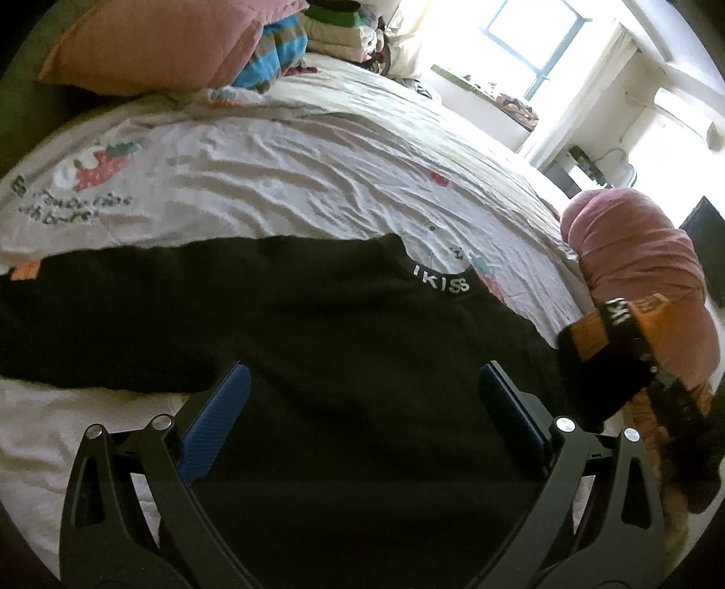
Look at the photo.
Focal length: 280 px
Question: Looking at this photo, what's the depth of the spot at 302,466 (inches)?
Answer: About 6.2 in from the camera.

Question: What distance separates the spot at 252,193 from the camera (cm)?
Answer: It's roughly 29.9 cm from the lens.

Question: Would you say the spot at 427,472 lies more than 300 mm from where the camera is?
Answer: Nope

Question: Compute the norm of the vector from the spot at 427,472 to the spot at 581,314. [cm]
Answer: Roughly 57.1 cm.

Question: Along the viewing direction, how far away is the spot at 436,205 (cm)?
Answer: Its depth is about 46.3 cm.

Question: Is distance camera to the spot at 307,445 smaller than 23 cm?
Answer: Yep

